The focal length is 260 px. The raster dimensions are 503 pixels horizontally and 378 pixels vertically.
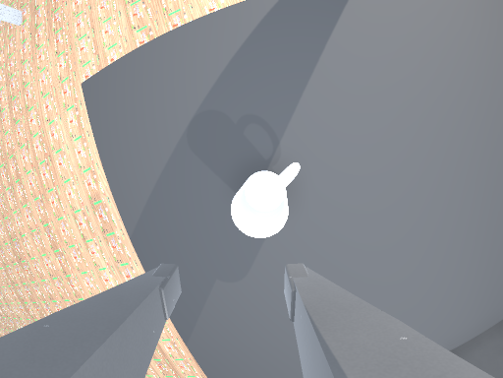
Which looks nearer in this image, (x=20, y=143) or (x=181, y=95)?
(x=181, y=95)

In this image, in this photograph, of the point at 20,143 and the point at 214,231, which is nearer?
the point at 214,231

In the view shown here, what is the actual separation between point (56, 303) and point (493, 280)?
233.6 centimetres

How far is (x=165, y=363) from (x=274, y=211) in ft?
5.18

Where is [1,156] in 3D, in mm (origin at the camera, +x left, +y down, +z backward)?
(1789, -229, -1218)

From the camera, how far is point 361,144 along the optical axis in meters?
0.38

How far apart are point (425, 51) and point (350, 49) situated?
14.8 cm

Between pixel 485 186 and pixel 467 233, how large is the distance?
0.329ft

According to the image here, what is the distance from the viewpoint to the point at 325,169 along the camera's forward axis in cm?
39.4

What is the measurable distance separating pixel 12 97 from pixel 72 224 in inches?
39.78

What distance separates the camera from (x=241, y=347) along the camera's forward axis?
0.48 m

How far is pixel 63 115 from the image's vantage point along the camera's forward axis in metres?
1.10

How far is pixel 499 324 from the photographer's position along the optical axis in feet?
1.32

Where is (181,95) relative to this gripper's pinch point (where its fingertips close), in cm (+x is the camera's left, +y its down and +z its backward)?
(10.7, -19.1, -29.2)

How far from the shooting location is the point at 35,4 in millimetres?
983

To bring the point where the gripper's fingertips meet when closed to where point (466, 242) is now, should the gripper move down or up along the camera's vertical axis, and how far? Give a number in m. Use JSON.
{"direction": "down", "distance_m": 0.070}

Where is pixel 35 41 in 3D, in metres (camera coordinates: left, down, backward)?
(1.378, -0.934, -1.036)

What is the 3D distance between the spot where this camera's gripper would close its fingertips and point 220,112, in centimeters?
33.4

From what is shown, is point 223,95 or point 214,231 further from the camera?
point 214,231

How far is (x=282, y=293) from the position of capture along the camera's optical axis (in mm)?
444

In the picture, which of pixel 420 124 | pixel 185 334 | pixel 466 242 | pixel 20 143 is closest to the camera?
pixel 420 124

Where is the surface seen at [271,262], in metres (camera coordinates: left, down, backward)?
(-0.035, 0.127, -0.434)

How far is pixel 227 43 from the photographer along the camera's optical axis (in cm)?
37.1

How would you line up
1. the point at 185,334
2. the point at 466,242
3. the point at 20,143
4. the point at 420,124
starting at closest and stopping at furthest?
the point at 420,124 < the point at 466,242 < the point at 185,334 < the point at 20,143

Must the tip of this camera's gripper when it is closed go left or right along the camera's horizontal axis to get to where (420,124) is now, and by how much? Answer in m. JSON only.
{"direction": "right", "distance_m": 0.292}

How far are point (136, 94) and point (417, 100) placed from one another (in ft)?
1.59

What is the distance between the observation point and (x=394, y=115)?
0.36m
